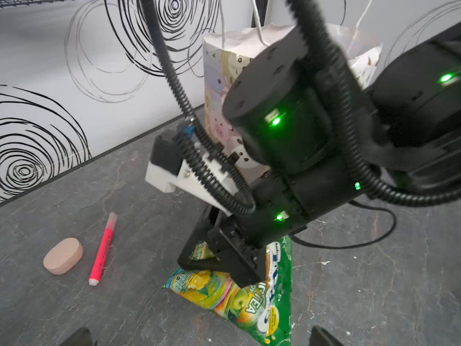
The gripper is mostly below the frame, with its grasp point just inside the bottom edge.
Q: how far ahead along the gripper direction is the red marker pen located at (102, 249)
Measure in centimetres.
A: Roughly 25.9 centimetres ahead of the tips.
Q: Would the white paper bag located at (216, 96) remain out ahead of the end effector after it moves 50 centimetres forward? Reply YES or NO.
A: NO.
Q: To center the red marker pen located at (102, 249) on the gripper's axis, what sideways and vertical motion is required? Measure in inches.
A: The gripper should go 6.7 inches to the left and 6.1 inches down.
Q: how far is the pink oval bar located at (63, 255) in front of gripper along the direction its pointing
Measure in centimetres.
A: The pink oval bar located at (63, 255): 23.9 centimetres.
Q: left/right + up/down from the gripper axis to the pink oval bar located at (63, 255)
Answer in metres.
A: To center the pink oval bar located at (63, 255) on the tool axis, the gripper moves 0.226 metres to the left and 0.151 metres down.
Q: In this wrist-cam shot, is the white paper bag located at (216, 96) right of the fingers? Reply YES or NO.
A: YES.
